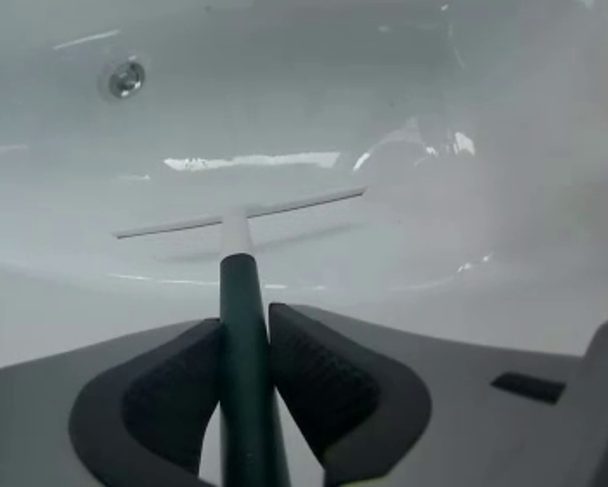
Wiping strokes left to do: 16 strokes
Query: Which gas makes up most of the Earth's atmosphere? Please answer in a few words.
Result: Nitrogen gas
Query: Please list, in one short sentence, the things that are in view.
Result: In view are a two-fingered gripper, a squeegee, and a glossy basin with a round metal fitting.
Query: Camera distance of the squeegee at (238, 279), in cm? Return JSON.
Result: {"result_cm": 13}
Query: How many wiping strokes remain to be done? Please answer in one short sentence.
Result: There are 16 wiping strokes left to do.
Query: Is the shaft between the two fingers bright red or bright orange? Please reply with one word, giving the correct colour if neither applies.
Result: Green
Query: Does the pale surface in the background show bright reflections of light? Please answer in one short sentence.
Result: Yes, the pale surface shows several bright reflections.
